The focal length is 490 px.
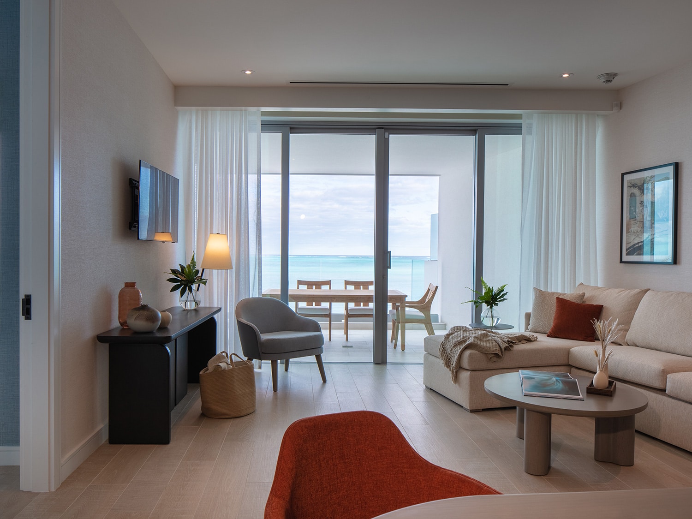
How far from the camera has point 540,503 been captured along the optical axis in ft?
2.98

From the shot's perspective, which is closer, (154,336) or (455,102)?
(154,336)

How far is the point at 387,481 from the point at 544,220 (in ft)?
14.4

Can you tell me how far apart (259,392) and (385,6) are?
312 cm

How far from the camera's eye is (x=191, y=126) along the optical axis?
4980mm

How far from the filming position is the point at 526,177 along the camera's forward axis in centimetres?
513

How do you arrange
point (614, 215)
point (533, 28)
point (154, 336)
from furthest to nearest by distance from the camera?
point (614, 215) → point (533, 28) → point (154, 336)

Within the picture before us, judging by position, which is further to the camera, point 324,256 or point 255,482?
point 324,256

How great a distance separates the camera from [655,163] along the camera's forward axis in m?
4.41

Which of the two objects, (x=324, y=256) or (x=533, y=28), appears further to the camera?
(x=324, y=256)

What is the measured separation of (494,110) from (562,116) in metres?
0.78

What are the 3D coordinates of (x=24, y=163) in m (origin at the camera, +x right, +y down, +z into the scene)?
(-1.58, -0.47, 2.42)

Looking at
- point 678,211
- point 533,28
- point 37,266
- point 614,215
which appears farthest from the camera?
point 614,215

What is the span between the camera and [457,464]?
2.75 m

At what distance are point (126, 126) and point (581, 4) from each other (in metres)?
3.14

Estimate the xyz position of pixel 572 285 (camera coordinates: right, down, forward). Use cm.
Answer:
(234, 27, 509)

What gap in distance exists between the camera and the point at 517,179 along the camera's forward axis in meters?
5.36

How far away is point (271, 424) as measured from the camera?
3.41m

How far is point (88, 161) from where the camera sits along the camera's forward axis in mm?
2838

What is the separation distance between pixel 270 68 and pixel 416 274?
258cm

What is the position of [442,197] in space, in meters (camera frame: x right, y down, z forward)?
(1.07, -0.69, 5.47)

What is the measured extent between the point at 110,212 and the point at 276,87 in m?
2.29

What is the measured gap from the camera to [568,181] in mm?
5094
